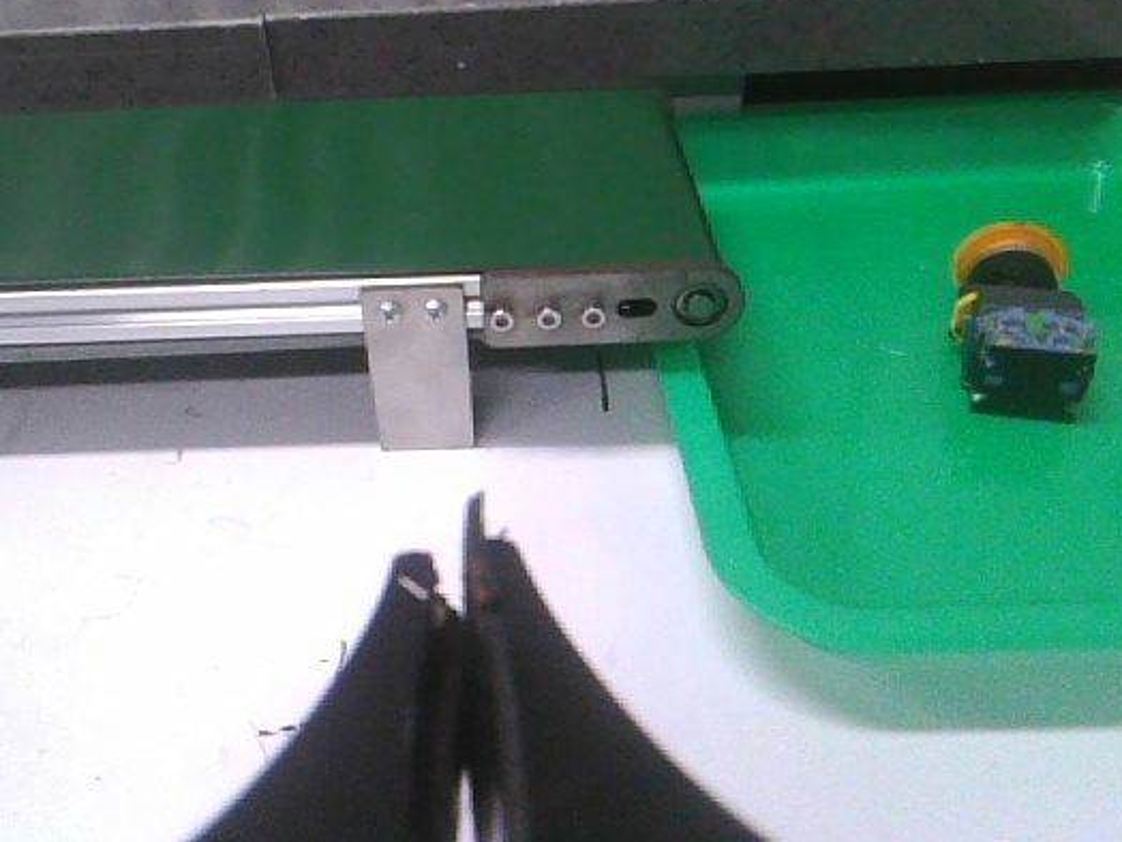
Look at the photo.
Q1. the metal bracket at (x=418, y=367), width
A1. About 1.3 in.

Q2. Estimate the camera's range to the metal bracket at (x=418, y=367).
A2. About 13.8 in.

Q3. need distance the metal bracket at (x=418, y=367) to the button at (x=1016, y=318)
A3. About 8.1 in.

